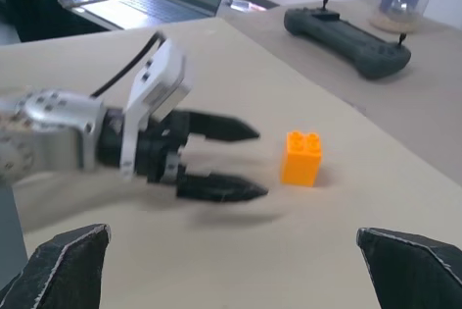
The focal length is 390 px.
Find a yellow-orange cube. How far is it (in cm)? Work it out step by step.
Position in the image: (303, 150)
Opposite edges: (299, 184), (304, 134)
Span in pixels = sqrt((304 - 299)**2 + (184 - 134)**2) = 50 px
Real span ~ 4.6 cm
Distance from the camera = focal length * real span / span in pixels = 390 * 4.6 / 50 = 35.9 cm
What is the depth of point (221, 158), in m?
0.39
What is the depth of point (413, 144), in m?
0.43
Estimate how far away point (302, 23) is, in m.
0.63
